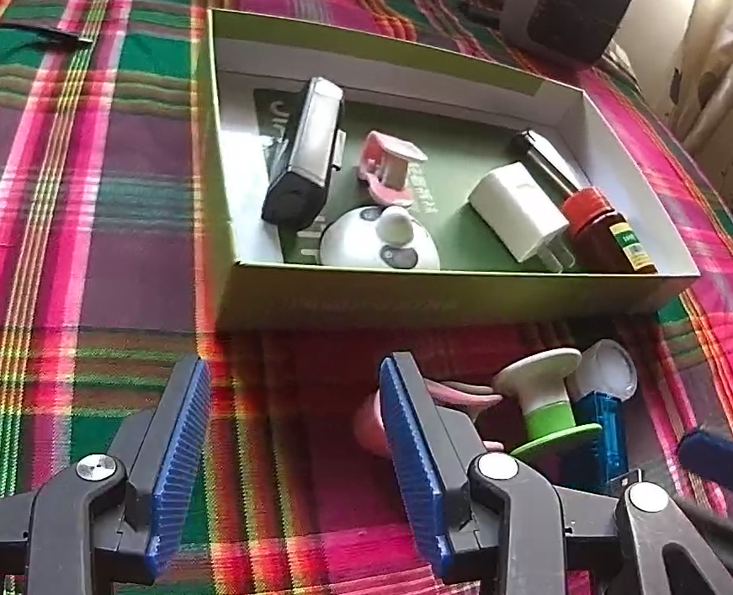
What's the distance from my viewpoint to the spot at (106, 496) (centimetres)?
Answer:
7.1
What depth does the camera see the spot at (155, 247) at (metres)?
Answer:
0.164
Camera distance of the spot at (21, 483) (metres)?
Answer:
0.108
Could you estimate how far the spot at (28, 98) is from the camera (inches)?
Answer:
6.9
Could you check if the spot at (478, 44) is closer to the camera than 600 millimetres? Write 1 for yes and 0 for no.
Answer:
1
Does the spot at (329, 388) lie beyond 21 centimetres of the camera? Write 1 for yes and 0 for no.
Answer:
0
